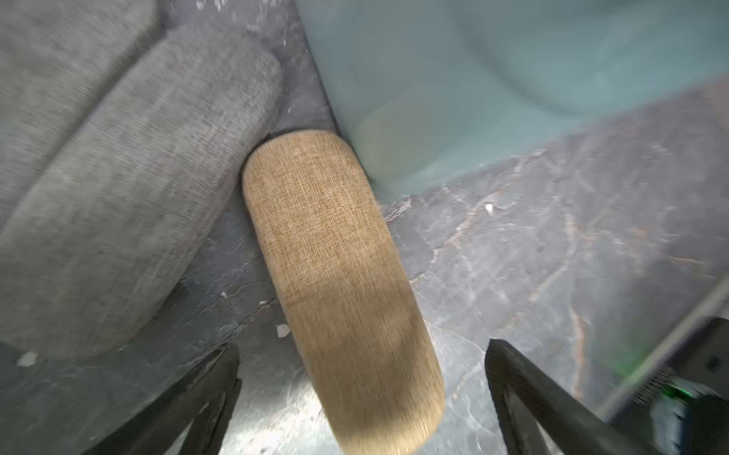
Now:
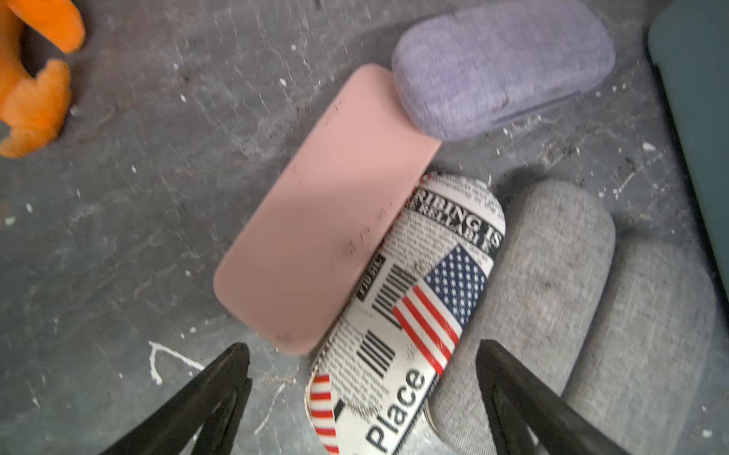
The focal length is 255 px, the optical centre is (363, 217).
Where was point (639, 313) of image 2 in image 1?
[139, 71]
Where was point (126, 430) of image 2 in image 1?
out of view
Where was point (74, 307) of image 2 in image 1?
out of view
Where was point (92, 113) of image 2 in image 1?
out of view
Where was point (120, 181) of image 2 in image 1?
out of view
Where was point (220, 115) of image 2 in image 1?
out of view
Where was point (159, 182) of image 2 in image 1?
out of view
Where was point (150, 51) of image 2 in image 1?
out of view
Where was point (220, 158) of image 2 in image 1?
out of view
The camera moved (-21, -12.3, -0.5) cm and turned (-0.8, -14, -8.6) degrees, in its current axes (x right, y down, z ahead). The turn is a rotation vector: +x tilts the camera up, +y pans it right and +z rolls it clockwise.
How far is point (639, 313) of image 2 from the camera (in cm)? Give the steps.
Match in image 1: (139, 71)
Lens distortion: small, but non-square pixels can throw off triangulation
Depth by eye ~ 13.8 cm
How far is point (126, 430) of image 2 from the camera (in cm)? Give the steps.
Match in image 1: out of view, so can't triangulate
Depth by eye ~ 15.9 cm
